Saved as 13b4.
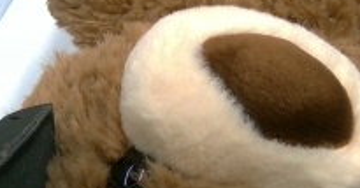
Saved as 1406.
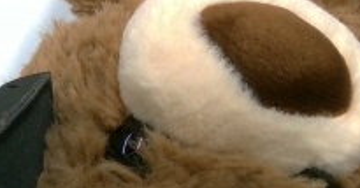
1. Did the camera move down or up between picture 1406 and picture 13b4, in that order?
Up
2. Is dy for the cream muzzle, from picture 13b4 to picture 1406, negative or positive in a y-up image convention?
Positive
